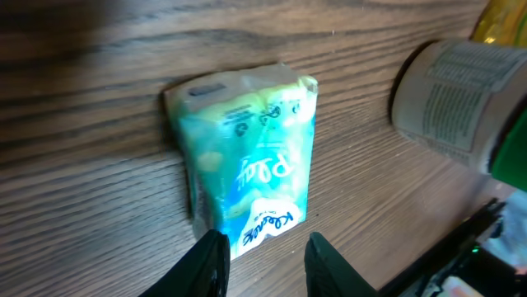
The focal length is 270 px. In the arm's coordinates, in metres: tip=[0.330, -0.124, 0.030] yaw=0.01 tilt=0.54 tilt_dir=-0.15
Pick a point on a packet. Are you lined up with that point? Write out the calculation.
Packet: at (242, 111)
Where the gripper would land: (245, 221)
Gap right in the picture ≈ 0.001 m
Gap up in the picture ≈ 0.044 m
Picture right, in the arm's axes = (cos(yaw), sin(yaw)) = (cos(0.01), sin(0.01)) = (1.000, 0.010)
Picture up, in the arm's axes = (-sin(yaw), cos(yaw)) = (-0.010, 1.000)
Move = gap right × picture right + gap up × picture up = 0.001 × (1.000, 0.010) + 0.044 × (-0.010, 1.000) = (0.001, 0.044) m
Goal = tip + move = (0.330, -0.124) + (0.001, 0.044) = (0.331, -0.080) m
Length of the move = √(0.001² + 0.044²) = 0.044 m
Lined up (within 0.02 m)? 0.044 ≥ 0.02, so no
